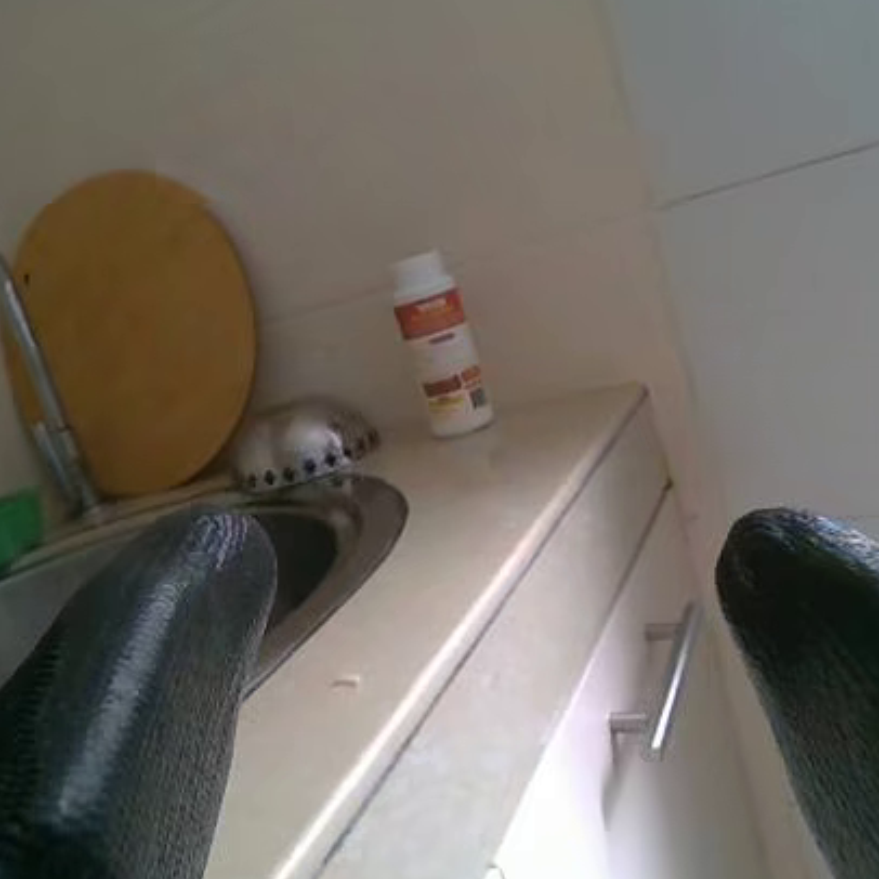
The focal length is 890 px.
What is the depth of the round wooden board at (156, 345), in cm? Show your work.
True span ~ 28.0 cm
Opposite edges: (91, 180), (204, 466)
Span in the image = sqrt((204 - 91)**2 + (466 - 180)**2) = 308 px
Distance = focal length * true span / span in the image = 890 * 28.0 / 308 = 80.9 cm
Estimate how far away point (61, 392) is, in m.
0.799
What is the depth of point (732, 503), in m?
0.646
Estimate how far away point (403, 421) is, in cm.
73.1
